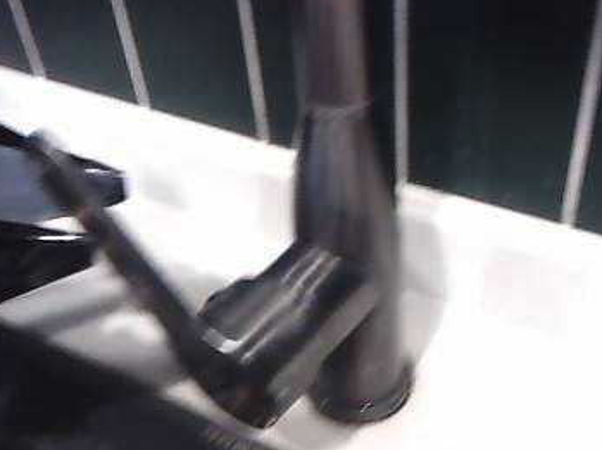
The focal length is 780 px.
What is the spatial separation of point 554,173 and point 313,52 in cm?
13.3

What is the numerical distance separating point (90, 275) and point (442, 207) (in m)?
0.188

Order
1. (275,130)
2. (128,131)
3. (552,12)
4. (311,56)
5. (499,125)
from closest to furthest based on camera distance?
(311,56), (552,12), (499,125), (275,130), (128,131)

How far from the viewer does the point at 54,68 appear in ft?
1.495

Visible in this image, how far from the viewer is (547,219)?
1.101ft

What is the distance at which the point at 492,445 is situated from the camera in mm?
313

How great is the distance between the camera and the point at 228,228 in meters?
0.423

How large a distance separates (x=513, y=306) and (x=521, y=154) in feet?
0.240

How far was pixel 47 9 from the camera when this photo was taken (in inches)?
16.92

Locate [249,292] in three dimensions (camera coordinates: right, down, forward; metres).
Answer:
(-0.017, 0.023, 0.263)

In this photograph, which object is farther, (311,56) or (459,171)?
(459,171)

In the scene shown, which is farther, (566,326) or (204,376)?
(566,326)

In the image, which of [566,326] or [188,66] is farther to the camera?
[188,66]

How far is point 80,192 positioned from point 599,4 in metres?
0.185

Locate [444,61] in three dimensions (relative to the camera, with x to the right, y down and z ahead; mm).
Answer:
(58, -66, 319)

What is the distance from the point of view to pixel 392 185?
27.6 cm

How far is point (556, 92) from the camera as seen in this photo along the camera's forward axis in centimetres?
29.9

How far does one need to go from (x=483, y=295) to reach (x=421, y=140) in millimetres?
79

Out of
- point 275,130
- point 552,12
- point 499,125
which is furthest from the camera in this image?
point 275,130

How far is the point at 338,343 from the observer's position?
30.1cm

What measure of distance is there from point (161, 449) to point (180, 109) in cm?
18.2

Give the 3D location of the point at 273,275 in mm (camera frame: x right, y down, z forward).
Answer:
(-10, 17, 271)

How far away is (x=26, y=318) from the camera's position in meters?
0.395
